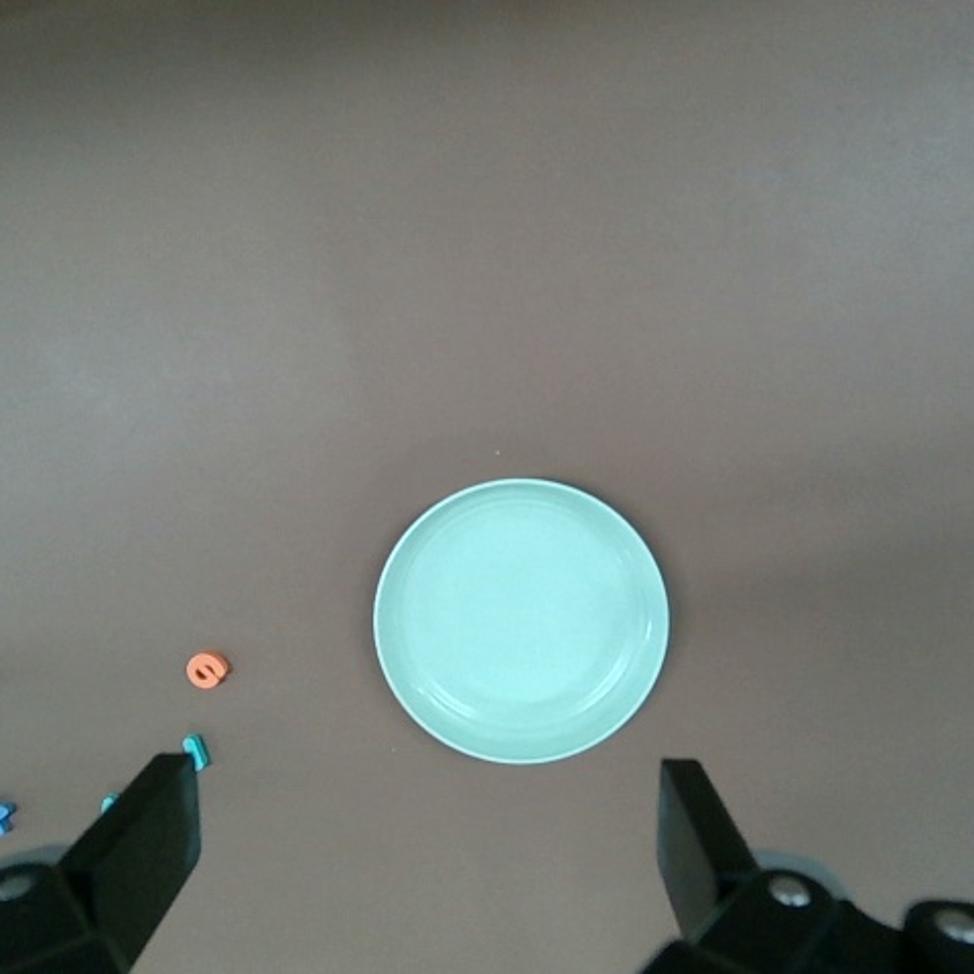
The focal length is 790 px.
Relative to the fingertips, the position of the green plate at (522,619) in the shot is higher.
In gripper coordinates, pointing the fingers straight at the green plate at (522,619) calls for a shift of 0.039 m to the right and 0.075 m down.
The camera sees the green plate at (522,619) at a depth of 0.549 m.
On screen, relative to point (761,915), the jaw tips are higher.
